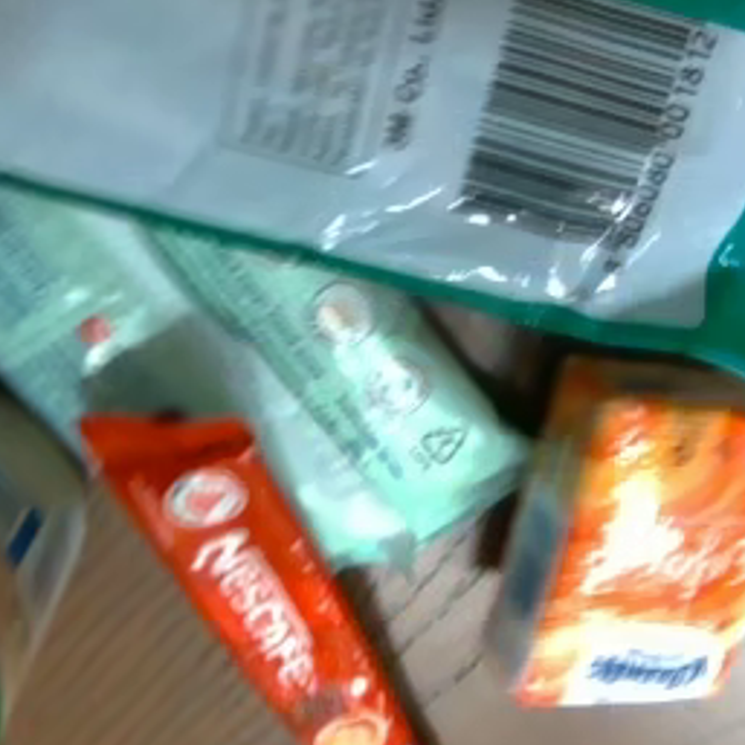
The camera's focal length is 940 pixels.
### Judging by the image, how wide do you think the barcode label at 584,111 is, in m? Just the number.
0.030

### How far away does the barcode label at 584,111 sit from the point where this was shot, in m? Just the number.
0.150

